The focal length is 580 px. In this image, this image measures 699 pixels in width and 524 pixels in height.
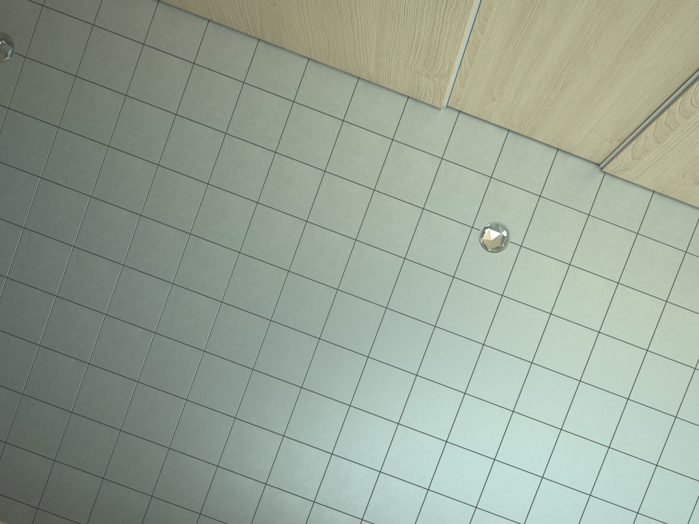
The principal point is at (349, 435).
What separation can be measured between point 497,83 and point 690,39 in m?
0.99

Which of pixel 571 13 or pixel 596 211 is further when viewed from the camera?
pixel 596 211

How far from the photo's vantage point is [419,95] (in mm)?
3476

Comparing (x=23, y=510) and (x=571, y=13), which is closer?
(x=571, y=13)

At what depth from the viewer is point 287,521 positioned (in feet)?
12.0

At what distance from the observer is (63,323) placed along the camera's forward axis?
359 centimetres

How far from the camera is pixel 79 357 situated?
3603 millimetres

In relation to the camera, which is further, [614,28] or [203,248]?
[203,248]

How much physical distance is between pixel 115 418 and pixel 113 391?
0.17 meters

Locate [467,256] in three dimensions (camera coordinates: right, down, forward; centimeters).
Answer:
(73, -111, 358)

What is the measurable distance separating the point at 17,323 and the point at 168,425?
112 cm

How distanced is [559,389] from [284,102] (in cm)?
244

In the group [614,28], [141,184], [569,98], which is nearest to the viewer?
[614,28]

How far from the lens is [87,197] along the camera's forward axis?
356 centimetres

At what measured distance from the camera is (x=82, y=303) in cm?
359

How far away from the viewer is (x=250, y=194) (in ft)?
11.7

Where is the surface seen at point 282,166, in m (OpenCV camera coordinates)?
(-0.41, -1.65, 3.55)

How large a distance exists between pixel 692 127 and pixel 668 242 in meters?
0.83

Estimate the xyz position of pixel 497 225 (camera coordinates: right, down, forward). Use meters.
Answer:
(0.91, -1.30, 3.57)

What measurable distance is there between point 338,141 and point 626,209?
1.82 m

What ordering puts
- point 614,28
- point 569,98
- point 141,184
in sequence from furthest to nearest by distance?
1. point 141,184
2. point 569,98
3. point 614,28

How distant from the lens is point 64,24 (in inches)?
138

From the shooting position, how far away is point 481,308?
11.8 feet
